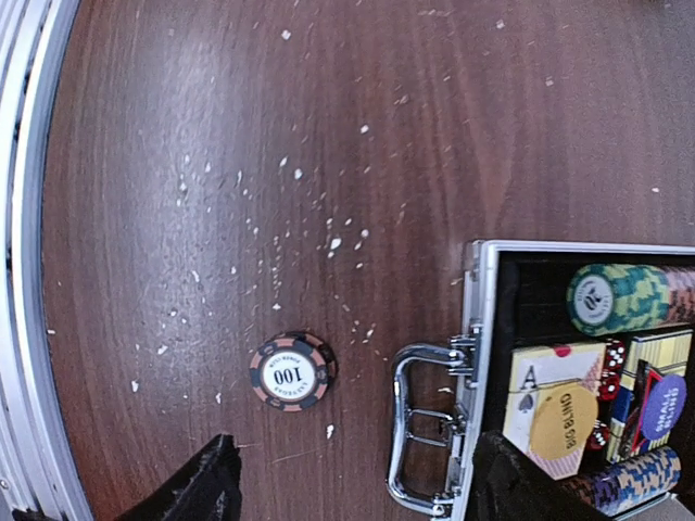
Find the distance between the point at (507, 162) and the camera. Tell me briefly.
The point at (507, 162) has a depth from the camera of 8 inches.
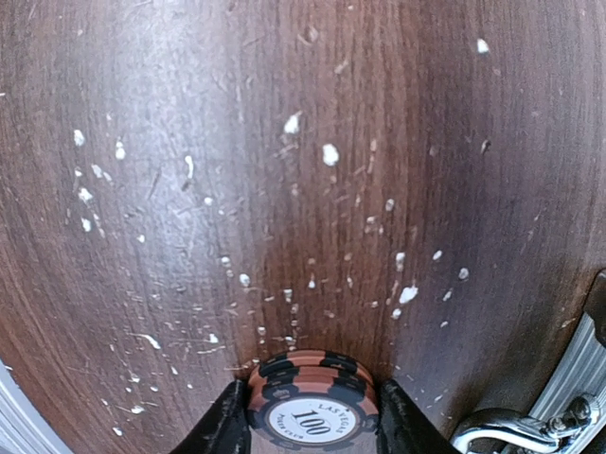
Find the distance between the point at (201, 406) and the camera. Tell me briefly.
The point at (201, 406) has a depth from the camera of 4 inches.
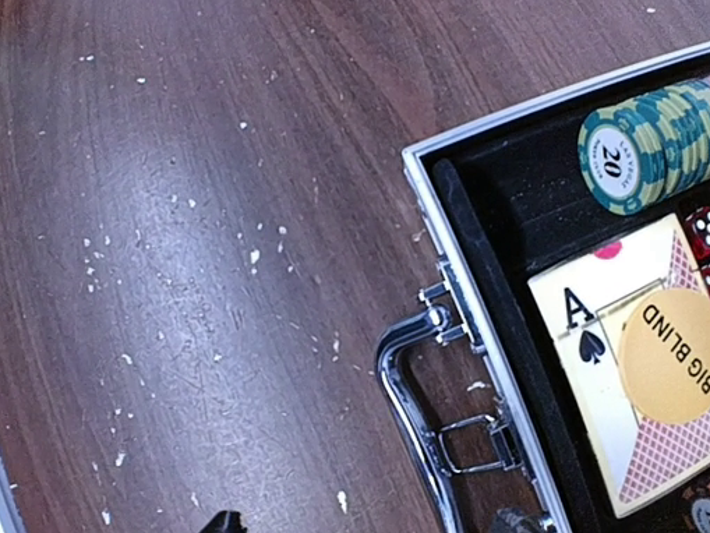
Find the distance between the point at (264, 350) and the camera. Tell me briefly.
The point at (264, 350) has a depth from the camera of 7 inches.
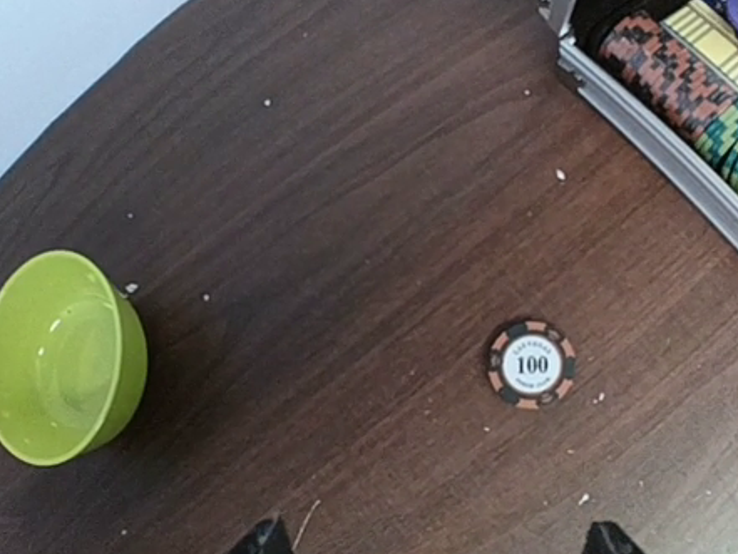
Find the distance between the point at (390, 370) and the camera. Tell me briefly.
The point at (390, 370) has a depth from the camera of 11 inches.
